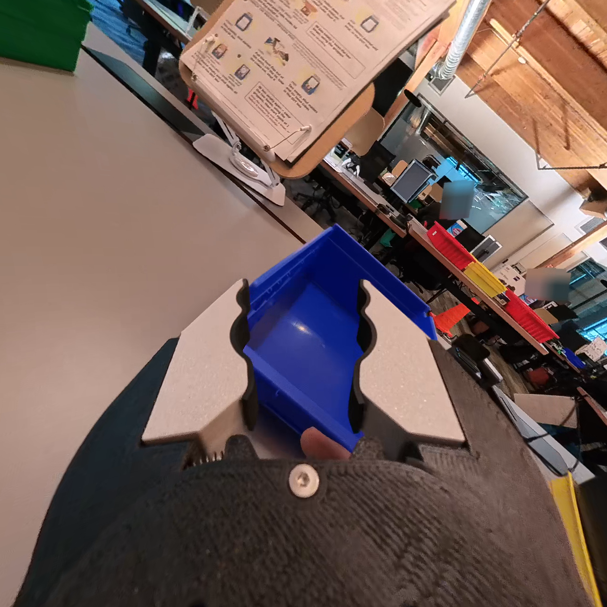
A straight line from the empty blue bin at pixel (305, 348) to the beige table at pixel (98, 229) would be 10.2 in long.
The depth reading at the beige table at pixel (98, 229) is 10.2 in.
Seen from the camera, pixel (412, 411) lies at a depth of 2.6 in.
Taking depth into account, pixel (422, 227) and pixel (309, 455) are 90.9 in apart.
